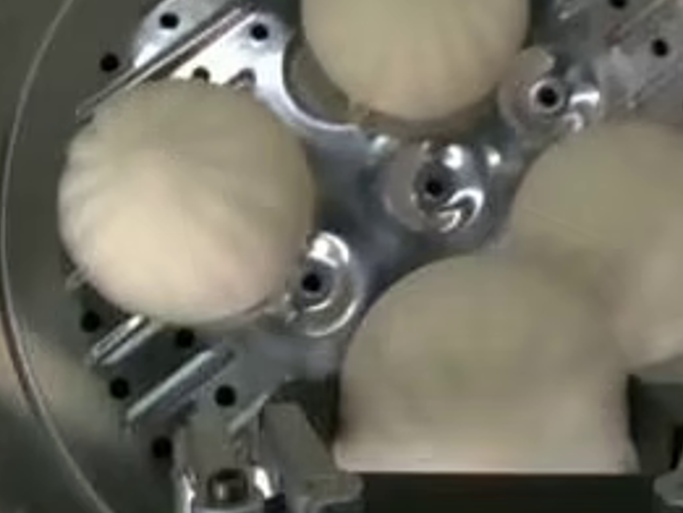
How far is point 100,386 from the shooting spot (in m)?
0.288

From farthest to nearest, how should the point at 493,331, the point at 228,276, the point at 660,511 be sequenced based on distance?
1. the point at 228,276
2. the point at 493,331
3. the point at 660,511

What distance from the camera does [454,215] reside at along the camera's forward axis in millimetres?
287

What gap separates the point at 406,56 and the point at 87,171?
0.326 feet

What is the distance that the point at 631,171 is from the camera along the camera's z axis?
0.782 feet

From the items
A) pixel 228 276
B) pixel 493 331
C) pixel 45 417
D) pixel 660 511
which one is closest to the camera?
pixel 660 511

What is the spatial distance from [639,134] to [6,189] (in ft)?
0.660

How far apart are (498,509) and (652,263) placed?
0.107 metres

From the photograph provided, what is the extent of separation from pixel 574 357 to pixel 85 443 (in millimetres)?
154

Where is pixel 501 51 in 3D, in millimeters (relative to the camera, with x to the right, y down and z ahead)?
(51, -65, 265)

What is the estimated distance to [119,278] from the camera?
0.256 meters

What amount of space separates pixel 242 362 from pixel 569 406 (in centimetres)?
11.2

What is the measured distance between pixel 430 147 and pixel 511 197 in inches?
1.28

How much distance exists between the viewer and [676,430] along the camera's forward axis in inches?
7.46

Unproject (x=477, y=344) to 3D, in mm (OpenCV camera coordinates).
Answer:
(37, 23, 227)

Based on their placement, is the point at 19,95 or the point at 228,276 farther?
the point at 19,95

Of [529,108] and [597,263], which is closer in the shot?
[597,263]

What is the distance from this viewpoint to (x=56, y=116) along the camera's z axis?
0.298 m

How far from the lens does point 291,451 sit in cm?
16.7

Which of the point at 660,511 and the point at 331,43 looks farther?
the point at 331,43

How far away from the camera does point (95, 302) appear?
0.292 m

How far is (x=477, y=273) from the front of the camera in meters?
0.238

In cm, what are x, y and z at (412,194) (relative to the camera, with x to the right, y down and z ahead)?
(2.5, -2.1, 28.9)
